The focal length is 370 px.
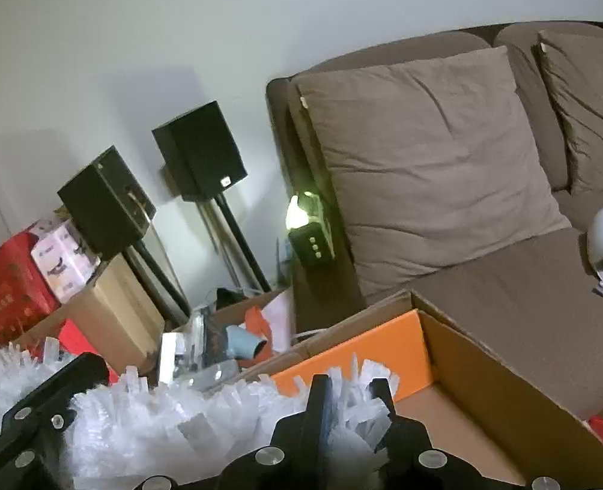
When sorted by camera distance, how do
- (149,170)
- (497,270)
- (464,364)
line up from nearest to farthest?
(464,364), (497,270), (149,170)

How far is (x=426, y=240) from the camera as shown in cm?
73.1

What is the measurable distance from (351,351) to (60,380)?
0.872ft

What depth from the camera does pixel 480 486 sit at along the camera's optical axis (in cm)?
5.6

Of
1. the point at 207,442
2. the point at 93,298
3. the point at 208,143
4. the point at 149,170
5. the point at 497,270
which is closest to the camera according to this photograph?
the point at 207,442

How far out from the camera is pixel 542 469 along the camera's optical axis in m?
0.190

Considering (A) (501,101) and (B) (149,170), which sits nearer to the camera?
(A) (501,101)

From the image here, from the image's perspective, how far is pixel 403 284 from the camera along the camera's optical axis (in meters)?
0.746

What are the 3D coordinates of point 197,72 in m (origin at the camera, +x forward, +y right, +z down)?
(0.956, -0.308, -0.496)

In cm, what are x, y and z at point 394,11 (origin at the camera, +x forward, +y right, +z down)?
(92.6, 24.8, -71.1)

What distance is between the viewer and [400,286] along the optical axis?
0.739 meters

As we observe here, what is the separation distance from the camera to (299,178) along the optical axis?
103.2 cm

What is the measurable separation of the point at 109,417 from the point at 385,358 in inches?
11.21

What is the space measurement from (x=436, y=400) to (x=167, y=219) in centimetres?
97.9

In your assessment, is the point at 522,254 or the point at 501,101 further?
the point at 501,101

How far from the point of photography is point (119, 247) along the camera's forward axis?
0.818m

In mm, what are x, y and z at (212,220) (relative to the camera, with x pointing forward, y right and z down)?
(1120, -273, -80)

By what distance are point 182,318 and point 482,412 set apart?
1.013 meters

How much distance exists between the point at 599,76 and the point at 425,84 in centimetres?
56.3

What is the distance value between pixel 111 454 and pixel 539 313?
2.128 feet

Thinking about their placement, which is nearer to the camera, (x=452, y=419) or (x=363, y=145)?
(x=452, y=419)

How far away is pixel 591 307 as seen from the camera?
489 mm

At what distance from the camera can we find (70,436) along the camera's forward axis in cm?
8.8
